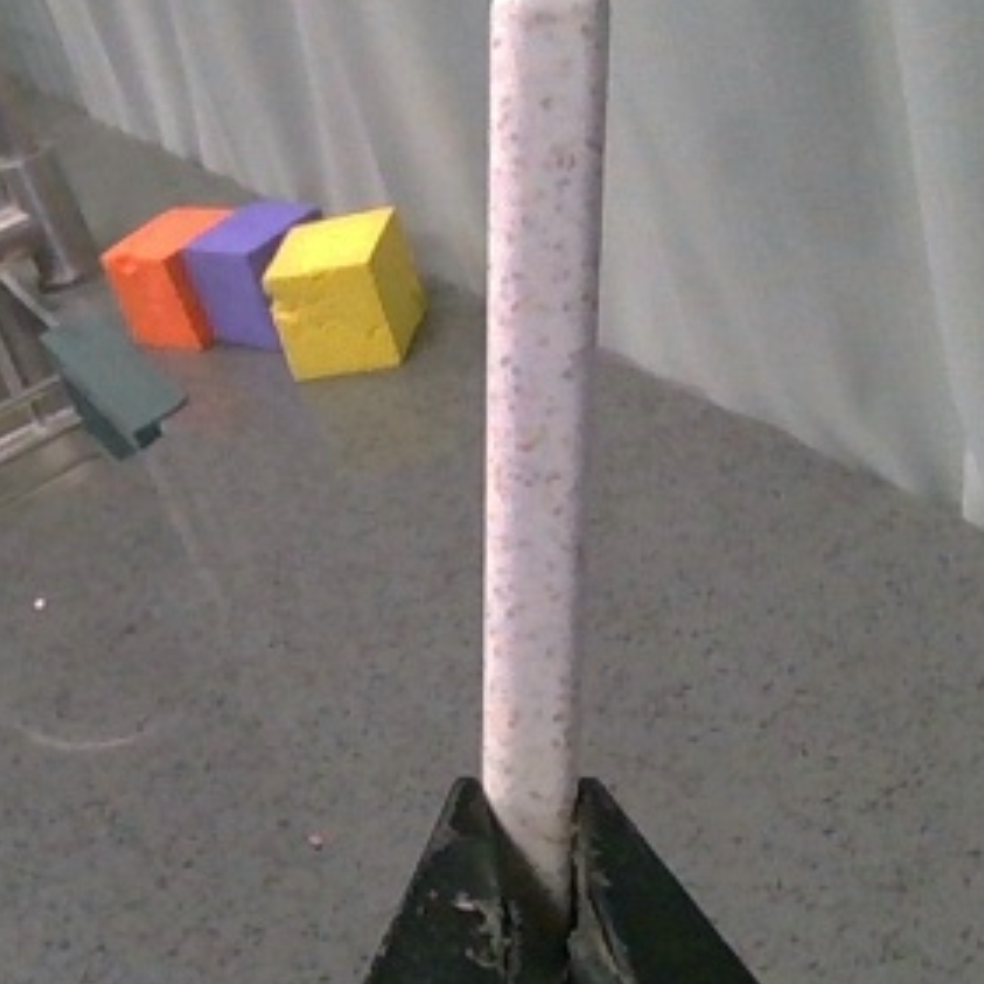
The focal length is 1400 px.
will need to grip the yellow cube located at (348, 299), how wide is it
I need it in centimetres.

7.5 centimetres

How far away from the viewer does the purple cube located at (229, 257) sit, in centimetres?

71.7 centimetres

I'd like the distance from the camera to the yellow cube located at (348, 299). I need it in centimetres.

67.6 centimetres

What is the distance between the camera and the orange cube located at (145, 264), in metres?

0.755 metres

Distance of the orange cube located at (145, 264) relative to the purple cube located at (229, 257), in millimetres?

63 millimetres

